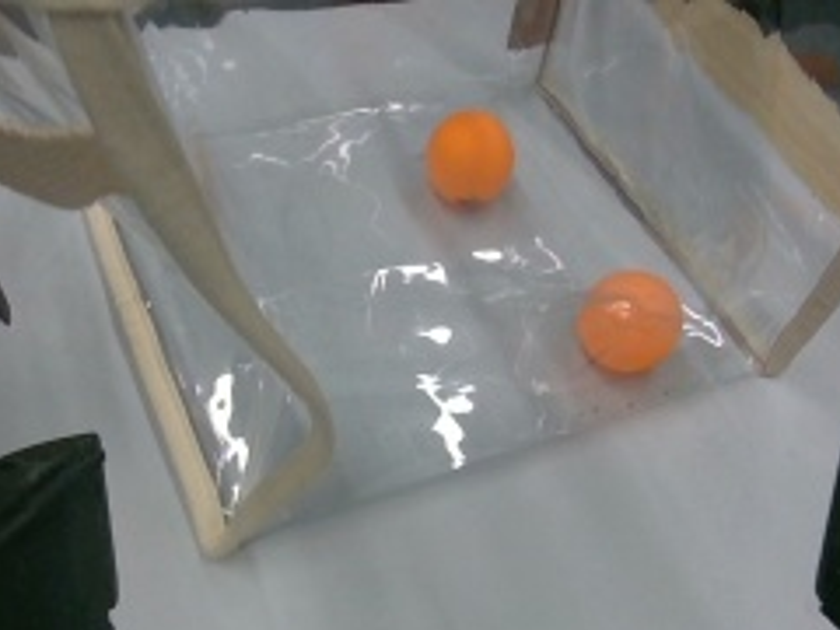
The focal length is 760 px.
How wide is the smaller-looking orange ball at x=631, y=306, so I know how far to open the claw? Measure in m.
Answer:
0.040
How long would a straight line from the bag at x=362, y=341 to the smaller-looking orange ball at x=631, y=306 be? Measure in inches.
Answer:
4.2
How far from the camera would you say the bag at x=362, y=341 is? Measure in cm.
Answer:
31.0
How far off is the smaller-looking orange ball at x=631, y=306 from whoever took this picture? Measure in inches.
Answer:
11.7
